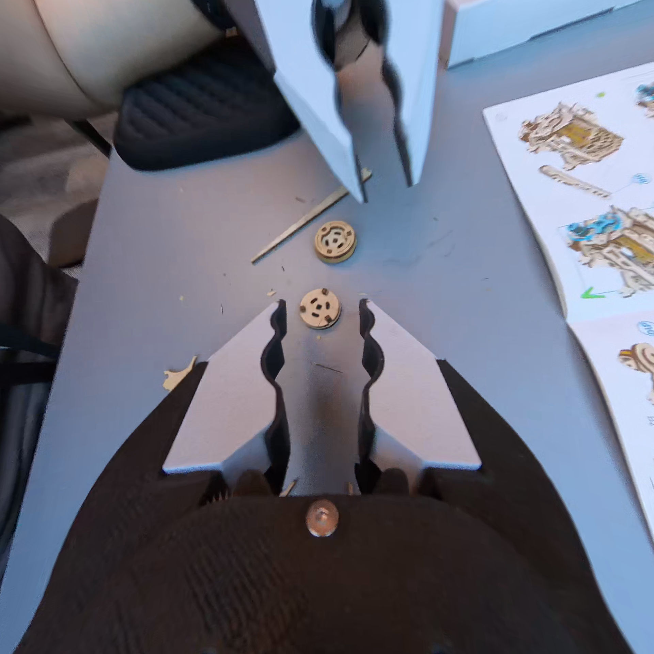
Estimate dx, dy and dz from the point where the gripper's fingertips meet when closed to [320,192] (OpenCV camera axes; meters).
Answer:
(-0.003, -0.084, 0.045)

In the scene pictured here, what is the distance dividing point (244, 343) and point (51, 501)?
191 mm

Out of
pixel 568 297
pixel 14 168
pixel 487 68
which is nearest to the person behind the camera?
pixel 568 297

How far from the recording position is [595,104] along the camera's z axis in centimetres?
17.1

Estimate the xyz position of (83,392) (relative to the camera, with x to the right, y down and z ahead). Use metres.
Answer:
(-0.170, 0.046, 0.191)

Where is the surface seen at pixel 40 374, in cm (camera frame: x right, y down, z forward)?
(-20.7, 3.4, 19.8)

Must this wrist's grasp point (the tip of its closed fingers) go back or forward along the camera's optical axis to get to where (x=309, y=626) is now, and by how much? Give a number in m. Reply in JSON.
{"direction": "back", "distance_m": 0.114}

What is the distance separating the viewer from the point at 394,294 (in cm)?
16.5

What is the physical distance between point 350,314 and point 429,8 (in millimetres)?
132

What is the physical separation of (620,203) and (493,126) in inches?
3.50

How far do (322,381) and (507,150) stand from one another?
18.7cm

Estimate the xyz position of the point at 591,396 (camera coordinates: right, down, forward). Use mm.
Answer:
(126, 33, 131)

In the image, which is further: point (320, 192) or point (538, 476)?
point (320, 192)

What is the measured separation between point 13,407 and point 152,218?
16.5cm

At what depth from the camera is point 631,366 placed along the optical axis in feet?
0.418

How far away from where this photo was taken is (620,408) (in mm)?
124

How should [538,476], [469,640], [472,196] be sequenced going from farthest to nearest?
[472,196], [538,476], [469,640]

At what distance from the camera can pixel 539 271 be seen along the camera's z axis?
0.152 m

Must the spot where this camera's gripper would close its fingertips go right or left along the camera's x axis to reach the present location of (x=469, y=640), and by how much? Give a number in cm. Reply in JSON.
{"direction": "right", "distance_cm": 2.1}

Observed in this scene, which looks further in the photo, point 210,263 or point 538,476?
point 210,263

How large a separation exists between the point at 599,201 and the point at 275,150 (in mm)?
215

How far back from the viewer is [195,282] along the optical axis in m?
0.199

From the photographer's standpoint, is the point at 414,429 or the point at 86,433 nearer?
the point at 414,429

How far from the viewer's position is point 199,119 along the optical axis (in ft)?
0.720

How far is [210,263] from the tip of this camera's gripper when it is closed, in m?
0.102

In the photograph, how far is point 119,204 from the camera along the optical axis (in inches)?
9.41

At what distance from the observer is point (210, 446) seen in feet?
0.219
